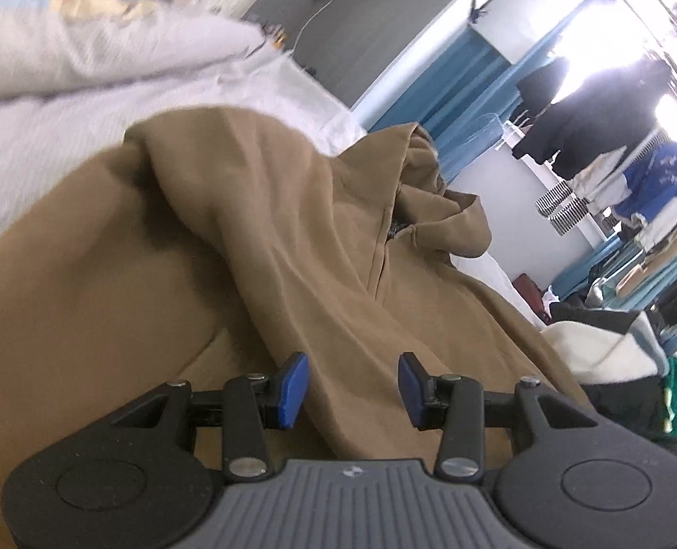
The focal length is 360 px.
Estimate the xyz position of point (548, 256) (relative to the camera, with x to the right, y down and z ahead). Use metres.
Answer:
(1.519, -0.137, 2.304)

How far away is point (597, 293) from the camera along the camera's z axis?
6.151 feet

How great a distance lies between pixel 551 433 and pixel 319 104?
2.633 ft

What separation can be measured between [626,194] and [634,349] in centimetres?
138.6

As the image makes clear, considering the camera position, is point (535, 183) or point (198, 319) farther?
point (535, 183)

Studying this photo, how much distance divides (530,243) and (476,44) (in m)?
1.424

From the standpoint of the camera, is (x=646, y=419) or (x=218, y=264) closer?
(x=218, y=264)

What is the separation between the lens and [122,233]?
7.93 inches

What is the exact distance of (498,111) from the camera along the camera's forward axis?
192.6 cm

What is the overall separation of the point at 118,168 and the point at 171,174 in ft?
0.144

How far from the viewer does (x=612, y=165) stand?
4.583 feet

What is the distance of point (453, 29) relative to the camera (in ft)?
4.928

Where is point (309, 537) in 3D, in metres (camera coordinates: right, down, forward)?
(-0.005, 0.040, 0.044)

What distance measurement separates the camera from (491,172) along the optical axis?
2173 mm

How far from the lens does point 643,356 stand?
0.504 meters

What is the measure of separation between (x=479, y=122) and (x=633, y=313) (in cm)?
109.1

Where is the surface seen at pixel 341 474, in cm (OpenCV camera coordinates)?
(0.0, 3.6, 5.8)

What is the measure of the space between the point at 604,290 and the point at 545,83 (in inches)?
47.49

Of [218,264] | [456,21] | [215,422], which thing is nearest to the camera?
[215,422]

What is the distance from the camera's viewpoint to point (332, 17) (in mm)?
1253

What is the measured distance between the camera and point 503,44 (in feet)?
5.676

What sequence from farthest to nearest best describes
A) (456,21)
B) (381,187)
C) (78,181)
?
1. (456,21)
2. (381,187)
3. (78,181)

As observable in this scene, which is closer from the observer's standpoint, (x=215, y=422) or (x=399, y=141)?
(x=215, y=422)
